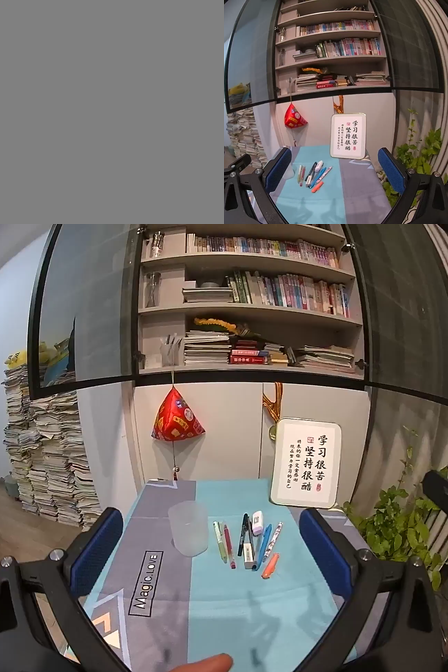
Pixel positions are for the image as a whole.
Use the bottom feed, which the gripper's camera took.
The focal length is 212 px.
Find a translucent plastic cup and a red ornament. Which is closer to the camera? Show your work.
Translucent plastic cup: pixel (188, 532), depth ≈ 37.0 cm
Red ornament: pixel (177, 416), depth ≈ 71.1 cm
Compare the depths: 37.0 < 71.1
Closer: translucent plastic cup
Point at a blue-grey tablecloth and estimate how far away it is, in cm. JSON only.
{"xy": [230, 602], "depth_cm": 28.7}
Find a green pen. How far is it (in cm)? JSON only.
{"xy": [220, 541], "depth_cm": 42.9}
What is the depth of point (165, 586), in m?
0.317
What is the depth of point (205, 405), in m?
0.813
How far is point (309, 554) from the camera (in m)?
0.374
